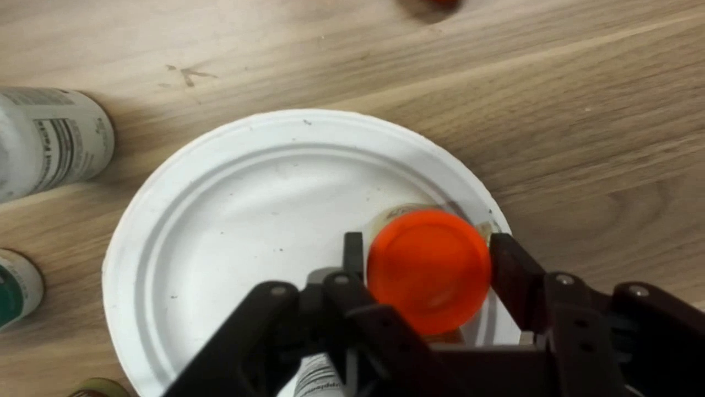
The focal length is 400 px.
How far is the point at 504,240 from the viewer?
0.157 m

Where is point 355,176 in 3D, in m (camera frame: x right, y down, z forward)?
(0.001, -0.012, 0.206)

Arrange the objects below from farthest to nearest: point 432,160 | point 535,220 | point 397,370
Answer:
point 535,220 → point 432,160 → point 397,370

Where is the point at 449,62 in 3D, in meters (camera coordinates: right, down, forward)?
(0.047, -0.068, 0.199)

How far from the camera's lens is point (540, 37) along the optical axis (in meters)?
0.195

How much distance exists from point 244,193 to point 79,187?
0.090m

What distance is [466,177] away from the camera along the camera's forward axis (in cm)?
19.1

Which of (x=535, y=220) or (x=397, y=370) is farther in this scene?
(x=535, y=220)

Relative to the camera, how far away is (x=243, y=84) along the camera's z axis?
20.2cm

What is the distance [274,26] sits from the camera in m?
0.195

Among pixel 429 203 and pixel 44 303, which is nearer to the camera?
pixel 429 203

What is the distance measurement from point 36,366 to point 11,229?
0.087 metres

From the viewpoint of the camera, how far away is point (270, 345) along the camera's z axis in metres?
0.100

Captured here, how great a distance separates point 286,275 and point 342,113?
97mm

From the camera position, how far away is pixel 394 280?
16.7 cm

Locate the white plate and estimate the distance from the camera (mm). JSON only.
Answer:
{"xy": [253, 198], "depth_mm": 211}

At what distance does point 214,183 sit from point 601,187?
19.9 cm

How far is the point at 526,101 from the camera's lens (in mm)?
203
